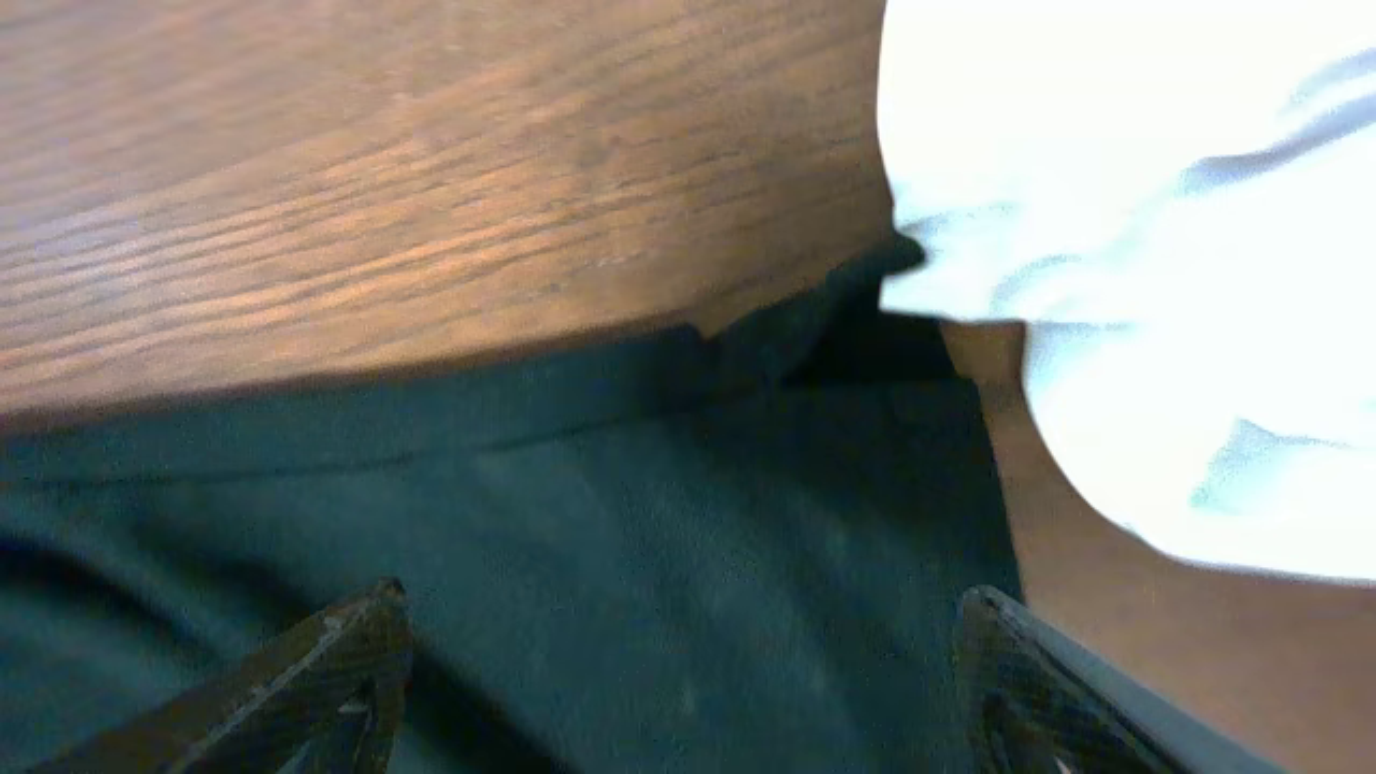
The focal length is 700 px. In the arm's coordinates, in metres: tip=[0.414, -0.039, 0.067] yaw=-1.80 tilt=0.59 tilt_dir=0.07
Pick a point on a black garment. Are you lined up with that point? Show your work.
Black garment: pixel (680, 517)
Where the gripper would land: (742, 573)
Gap right in the picture ≈ -0.014 m
Gap up in the picture ≈ 0.013 m
Picture right, in the arm's axes = (cos(yaw), sin(yaw)) = (cos(-1.80), sin(-1.80)) = (-0.227, -0.974)
Picture up, in the arm's axes = (-sin(yaw), cos(yaw)) = (0.974, -0.227)
Move = gap right · picture right + gap up · picture up = -0.014 · (-0.227, -0.974) + 0.013 · (0.974, -0.227) = (0.016, 0.011) m
New position = tip + move = (0.414, -0.039) + (0.016, 0.011) = (0.430, -0.028) m
Distance to move = √(0.016² + 0.011²) = 0.019 m
Lined up (within 0.02 m)? 0.019 < 0.02, so yes
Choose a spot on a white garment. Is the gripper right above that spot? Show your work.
White garment: pixel (1129, 142)
Where the gripper would land: (742, 573)
Gap right in the picture ≈ 0.086 m
Gap up in the picture ≈ 0.094 m
Picture right, in the arm's axes = (cos(yaw), sin(yaw)) = (cos(-1.80), sin(-1.80)) = (-0.227, -0.974)
Picture up, in the arm's axes = (-sin(yaw), cos(yaw)) = (0.974, -0.227)
Move = gap right · picture right + gap up · picture up = 0.086 · (-0.227, -0.974) + 0.094 · (0.974, -0.227) = (0.072, -0.105) m
New position = tip + move = (0.414, -0.039) + (0.072, -0.105) = (0.486, -0.144) m
Distance to move = √(0.072² + (-0.105)²) = 0.127 m
Lined up (within 0.02 m)? 0.127 ≥ 0.02, so no
